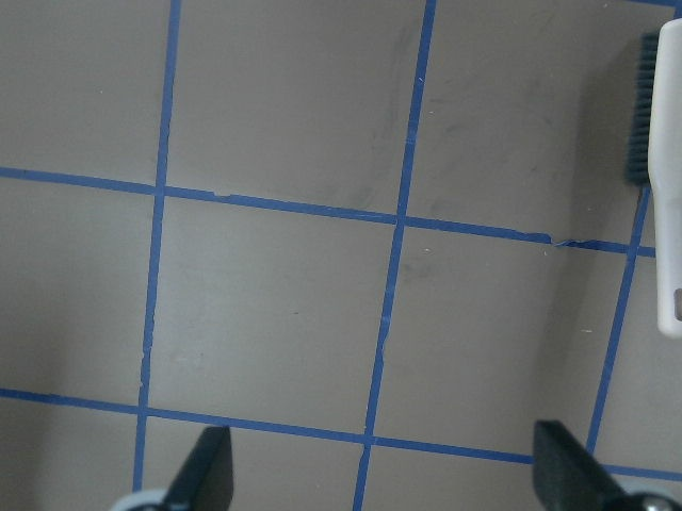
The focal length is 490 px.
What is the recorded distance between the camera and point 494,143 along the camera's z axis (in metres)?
0.487

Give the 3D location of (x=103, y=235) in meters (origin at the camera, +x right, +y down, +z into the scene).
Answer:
(-0.250, -0.017, 0.506)

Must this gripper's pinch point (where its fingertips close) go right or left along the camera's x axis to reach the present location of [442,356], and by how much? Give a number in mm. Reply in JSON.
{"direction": "right", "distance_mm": 89}

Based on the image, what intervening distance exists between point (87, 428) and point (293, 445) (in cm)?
22.6

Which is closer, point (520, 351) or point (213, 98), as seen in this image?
point (213, 98)

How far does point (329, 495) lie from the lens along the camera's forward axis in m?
0.542

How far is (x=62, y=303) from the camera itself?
51.7 centimetres

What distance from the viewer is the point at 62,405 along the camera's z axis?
1.748 ft

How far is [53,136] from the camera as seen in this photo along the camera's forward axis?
0.493 metres

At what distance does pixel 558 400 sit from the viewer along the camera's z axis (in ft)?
1.714

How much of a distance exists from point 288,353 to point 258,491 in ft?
0.532

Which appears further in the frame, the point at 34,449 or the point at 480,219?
the point at 34,449

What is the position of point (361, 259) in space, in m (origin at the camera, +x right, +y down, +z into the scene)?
(0.015, 0.007, 0.505)

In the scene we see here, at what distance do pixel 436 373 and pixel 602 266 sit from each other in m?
0.202

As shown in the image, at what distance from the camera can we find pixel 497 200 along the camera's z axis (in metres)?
0.494

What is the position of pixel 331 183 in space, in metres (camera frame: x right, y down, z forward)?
(-0.016, -0.069, 0.495)

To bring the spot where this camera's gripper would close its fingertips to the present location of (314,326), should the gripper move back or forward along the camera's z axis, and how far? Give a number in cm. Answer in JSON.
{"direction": "forward", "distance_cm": 35.6}

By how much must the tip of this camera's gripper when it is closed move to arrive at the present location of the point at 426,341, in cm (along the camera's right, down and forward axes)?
(7.2, 3.3, 35.6)

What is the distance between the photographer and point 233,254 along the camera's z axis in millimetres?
506

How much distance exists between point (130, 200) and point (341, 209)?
0.215 meters

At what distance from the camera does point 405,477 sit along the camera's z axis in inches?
21.15

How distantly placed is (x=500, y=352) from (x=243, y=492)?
1.047 feet

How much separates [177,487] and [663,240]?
0.456 m

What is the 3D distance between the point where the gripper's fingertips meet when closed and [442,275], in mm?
359

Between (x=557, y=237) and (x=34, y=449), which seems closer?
(x=557, y=237)
